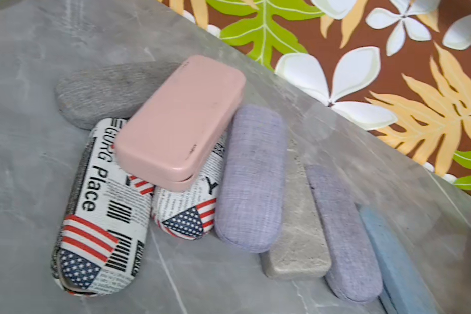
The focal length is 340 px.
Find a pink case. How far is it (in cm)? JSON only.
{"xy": [165, 140], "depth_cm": 28.3}
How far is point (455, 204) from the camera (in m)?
0.572
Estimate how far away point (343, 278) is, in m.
0.333
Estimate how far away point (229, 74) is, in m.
0.361
